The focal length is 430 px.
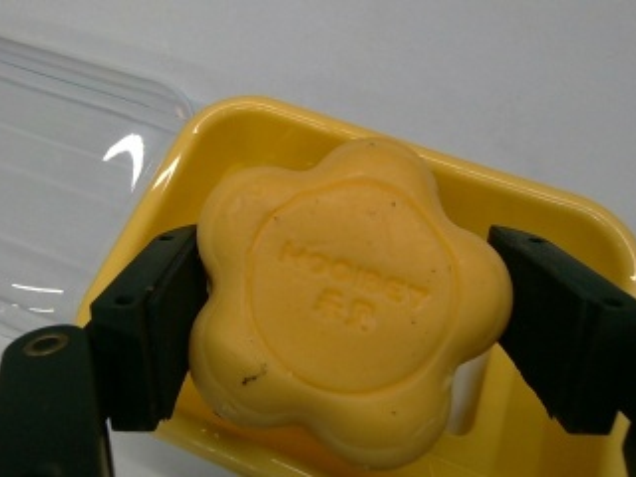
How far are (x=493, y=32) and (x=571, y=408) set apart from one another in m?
0.165

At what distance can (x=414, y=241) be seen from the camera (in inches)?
2.78

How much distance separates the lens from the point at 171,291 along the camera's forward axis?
2.88 inches

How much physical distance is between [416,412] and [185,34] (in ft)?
0.579

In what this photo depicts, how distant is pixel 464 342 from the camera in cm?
7.1

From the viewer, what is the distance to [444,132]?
16.6 centimetres

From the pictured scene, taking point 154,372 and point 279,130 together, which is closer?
point 154,372

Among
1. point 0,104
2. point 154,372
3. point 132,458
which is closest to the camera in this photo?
point 154,372

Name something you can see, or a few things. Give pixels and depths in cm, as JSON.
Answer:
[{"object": "yellow soap dish", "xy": [573, 213], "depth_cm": 11.5}, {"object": "flower-shaped orange soap bar", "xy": [348, 303], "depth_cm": 7.0}]

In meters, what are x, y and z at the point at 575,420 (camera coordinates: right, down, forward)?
(0.042, 0.030, 0.071)

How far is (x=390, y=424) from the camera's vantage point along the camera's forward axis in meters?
0.066

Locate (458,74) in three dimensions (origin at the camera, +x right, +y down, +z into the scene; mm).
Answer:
(57, -67, 176)

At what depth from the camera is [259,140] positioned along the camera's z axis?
0.132 metres

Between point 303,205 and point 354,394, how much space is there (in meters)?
0.031

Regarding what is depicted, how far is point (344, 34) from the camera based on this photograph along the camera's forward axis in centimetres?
18.3

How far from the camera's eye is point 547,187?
0.118 meters

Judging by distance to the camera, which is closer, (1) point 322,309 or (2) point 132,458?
(1) point 322,309

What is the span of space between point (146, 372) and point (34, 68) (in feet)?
0.551
